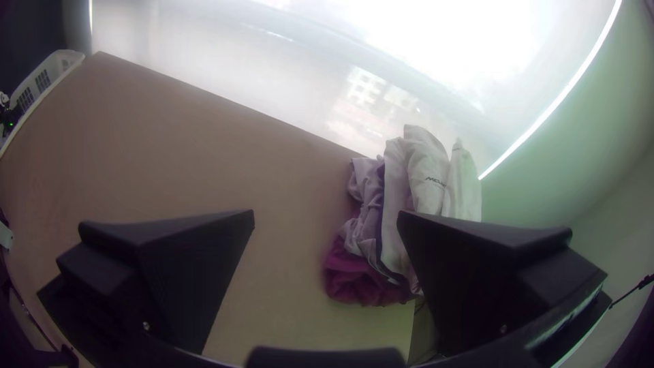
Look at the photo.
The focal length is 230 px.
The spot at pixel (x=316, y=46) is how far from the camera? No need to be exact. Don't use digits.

Twenty-two inches.

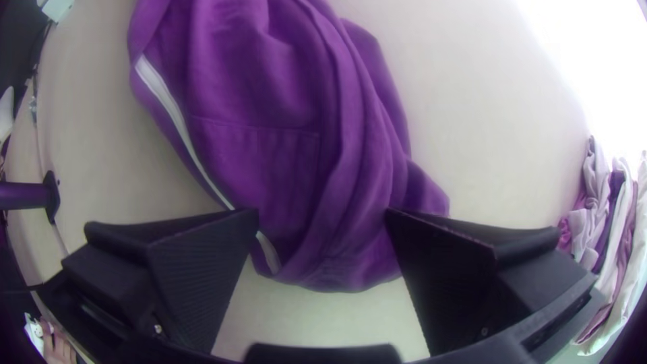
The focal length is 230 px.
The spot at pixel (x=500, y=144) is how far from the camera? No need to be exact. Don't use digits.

Seven inches.

